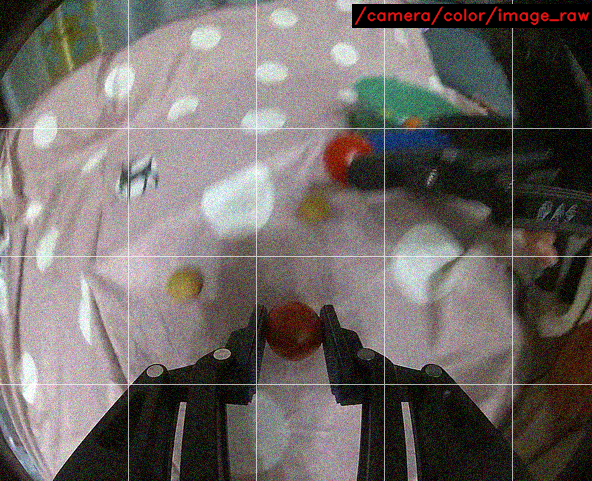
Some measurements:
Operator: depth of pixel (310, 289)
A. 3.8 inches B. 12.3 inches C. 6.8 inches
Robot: C
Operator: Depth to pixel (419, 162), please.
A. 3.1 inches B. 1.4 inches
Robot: A
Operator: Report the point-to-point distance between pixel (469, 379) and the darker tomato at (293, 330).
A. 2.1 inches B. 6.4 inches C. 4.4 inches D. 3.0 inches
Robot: B
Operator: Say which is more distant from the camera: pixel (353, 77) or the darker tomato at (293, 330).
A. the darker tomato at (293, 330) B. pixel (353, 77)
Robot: B
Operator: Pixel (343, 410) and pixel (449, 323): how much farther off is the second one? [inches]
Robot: 0.9 inches
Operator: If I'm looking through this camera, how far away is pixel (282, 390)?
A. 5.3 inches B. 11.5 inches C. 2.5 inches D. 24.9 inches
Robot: A
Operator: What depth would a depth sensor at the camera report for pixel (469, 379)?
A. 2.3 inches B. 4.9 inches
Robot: B
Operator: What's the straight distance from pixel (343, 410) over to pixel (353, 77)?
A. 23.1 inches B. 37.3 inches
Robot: A
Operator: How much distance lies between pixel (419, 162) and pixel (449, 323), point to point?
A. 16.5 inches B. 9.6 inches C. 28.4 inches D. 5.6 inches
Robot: D
